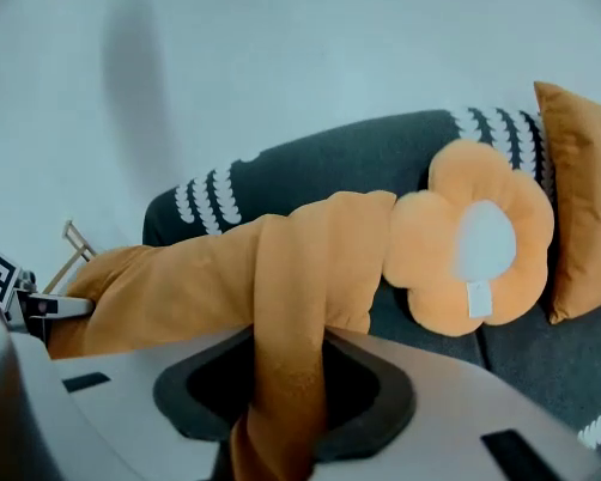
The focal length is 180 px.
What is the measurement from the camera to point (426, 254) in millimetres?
212

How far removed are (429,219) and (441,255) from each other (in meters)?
0.051

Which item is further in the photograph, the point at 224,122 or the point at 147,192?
the point at 147,192

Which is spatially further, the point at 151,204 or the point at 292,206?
the point at 151,204

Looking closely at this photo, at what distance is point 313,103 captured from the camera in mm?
271

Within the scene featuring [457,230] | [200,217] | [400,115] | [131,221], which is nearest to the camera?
[457,230]

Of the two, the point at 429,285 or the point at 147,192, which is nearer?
the point at 429,285

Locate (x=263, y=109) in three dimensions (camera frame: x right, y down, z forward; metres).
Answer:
(-0.064, -0.241, 0.286)

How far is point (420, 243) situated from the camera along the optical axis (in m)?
0.211

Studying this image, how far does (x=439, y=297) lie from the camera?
0.722 feet

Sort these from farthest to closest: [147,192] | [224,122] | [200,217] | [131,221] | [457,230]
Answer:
[131,221], [147,192], [200,217], [224,122], [457,230]

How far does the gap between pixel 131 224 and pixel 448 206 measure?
3.014ft

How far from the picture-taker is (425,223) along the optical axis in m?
0.204

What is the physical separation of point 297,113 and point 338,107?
7.2 cm

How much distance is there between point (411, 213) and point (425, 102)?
0.720 feet

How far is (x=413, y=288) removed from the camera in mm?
239

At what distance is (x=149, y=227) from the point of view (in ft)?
1.420

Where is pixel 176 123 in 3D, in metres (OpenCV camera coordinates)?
(-0.270, -0.261, 0.309)

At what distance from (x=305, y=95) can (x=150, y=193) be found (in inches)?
19.95

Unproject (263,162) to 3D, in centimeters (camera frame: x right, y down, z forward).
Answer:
(-6.6, -14.6, 31.6)

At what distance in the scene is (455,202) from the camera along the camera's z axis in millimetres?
196

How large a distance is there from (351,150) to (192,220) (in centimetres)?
37.3

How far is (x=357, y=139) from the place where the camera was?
0.270m
